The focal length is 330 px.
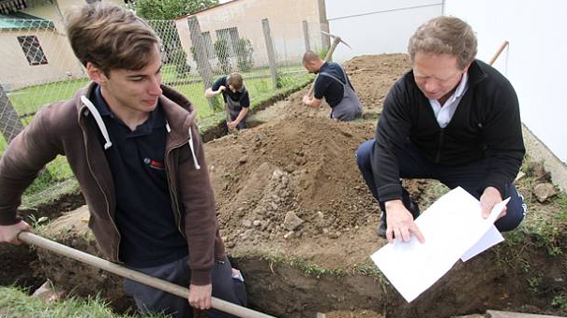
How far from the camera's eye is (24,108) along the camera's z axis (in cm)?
354

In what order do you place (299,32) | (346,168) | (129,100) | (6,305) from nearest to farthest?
1. (129,100)
2. (6,305)
3. (346,168)
4. (299,32)

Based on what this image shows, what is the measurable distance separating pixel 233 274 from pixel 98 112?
4.04 ft

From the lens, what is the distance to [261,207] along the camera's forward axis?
8.31 ft

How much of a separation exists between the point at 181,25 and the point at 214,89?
2363mm

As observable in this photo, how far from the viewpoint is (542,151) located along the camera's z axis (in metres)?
2.66

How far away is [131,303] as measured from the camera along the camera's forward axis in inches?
109

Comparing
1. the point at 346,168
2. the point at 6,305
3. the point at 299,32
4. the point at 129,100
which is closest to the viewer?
the point at 129,100

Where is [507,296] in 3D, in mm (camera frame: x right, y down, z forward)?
(1409, 863, 2092)

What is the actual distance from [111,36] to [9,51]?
5.17 metres

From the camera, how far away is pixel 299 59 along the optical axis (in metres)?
11.6

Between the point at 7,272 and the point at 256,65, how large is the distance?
23.8ft

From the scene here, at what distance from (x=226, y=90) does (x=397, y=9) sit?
880cm

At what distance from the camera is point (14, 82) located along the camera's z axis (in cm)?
393

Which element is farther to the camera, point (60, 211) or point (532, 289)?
point (60, 211)

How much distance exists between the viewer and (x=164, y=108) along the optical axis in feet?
4.89

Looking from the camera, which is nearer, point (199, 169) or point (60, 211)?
point (199, 169)

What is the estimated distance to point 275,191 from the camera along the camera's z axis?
261cm

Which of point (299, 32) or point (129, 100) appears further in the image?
point (299, 32)

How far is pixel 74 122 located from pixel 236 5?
14.7m

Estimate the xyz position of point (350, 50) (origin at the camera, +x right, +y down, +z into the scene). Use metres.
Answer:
(2.52, -4.07, 12.42)

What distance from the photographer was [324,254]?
210cm

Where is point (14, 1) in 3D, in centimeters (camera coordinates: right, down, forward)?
(-1114, -654, 1389)
